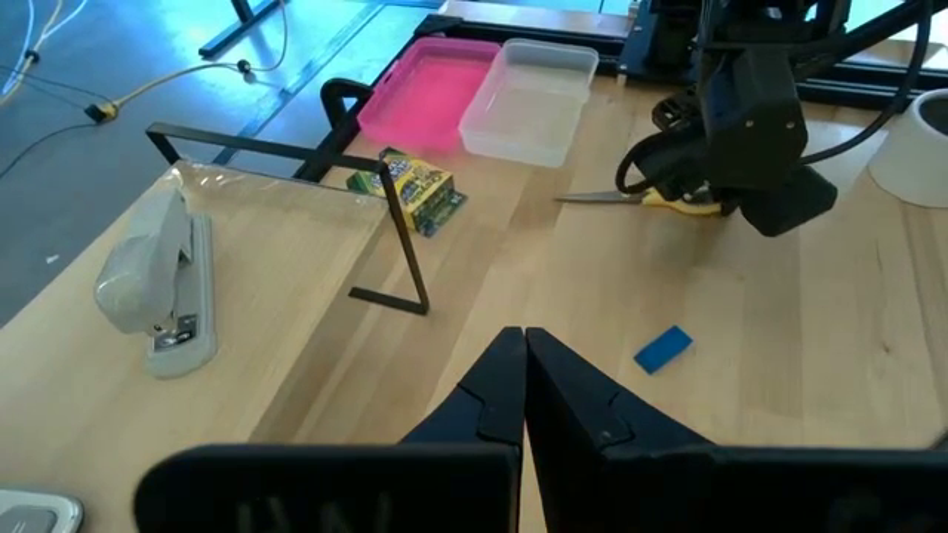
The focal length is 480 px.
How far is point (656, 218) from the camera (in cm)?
50.2
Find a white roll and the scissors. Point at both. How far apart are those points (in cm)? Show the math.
White roll: pixel (910, 160), depth ~ 47.3 cm
Scissors: pixel (699, 206), depth ~ 49.8 cm
Offset across the image ~ 20.4 cm
Depth offset = 49.8 - 47.3 = 2.5 cm
Total distance = sqrt(offset across the image**2 + depth offset**2) = sqrt(20.4**2 + 2.5**2) = 20.6 cm
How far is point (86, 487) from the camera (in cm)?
23.0
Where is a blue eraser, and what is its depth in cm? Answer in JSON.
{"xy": [673, 341], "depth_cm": 41.4}
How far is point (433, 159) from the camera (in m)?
0.588
